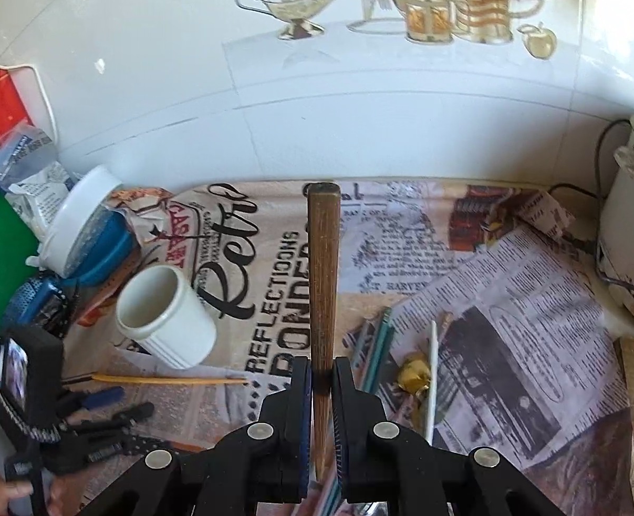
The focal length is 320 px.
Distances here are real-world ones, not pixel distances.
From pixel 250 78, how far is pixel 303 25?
9.8cm

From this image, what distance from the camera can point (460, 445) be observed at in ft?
0.78

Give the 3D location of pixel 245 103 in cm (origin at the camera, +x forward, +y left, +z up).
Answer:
(39.2, 9.4, 20.7)

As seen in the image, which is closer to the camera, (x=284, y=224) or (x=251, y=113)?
(x=251, y=113)

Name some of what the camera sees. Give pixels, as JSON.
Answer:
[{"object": "brown chopstick", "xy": [322, 266]}]

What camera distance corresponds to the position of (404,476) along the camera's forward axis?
0.186ft

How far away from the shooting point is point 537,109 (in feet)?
1.04

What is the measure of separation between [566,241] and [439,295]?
0.21 meters

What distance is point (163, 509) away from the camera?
4.7 centimetres

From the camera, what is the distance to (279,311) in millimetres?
376

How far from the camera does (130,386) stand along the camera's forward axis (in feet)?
1.09

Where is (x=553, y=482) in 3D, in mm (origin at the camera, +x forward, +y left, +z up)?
(187, -225, -202)

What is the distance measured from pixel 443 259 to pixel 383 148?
6.53 inches

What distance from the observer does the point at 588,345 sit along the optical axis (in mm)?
266

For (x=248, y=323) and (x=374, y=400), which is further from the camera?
(x=248, y=323)

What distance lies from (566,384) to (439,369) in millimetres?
150

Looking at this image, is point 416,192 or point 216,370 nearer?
point 216,370

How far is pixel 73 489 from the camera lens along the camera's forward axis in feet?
0.78
